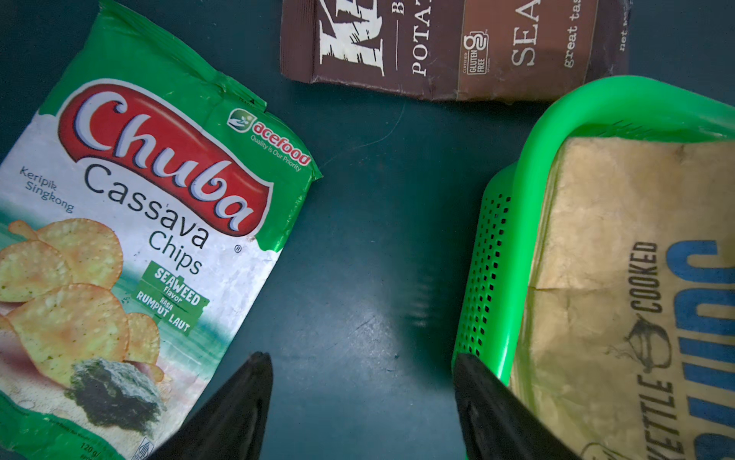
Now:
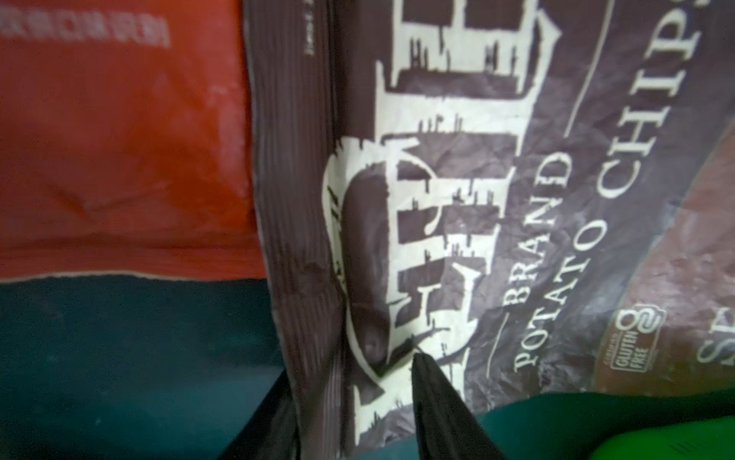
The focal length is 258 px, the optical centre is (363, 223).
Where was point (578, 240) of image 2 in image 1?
out of view
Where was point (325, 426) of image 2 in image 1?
[310, 37]
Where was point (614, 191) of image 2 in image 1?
out of view
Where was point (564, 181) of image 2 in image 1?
out of view
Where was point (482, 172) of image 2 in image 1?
out of view
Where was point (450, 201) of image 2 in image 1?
out of view
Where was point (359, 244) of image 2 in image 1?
out of view
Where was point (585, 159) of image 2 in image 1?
out of view
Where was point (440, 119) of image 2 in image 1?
out of view
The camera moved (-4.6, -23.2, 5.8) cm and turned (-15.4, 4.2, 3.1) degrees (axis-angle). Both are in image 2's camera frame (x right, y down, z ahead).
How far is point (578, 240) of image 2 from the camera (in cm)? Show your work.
Same point in image 1: out of view, so can't triangulate
Estimated depth: about 8.6 cm
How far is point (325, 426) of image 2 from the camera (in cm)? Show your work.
Same point in image 1: (310, 37)
Lens distortion: small, but non-square pixels can throw off triangulation
Estimated depth: about 8.6 cm
